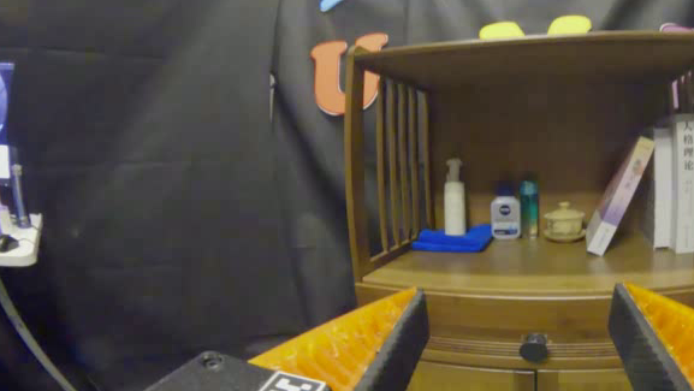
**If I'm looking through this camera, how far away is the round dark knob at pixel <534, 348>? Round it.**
48 centimetres

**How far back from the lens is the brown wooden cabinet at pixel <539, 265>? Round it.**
62 centimetres

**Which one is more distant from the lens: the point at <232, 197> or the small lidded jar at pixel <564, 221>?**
the point at <232, 197>

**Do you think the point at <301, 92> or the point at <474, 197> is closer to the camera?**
the point at <474, 197>

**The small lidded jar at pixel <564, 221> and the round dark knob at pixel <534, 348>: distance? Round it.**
42 centimetres

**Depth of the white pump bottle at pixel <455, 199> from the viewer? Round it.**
94 centimetres

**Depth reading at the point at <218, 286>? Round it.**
137 centimetres

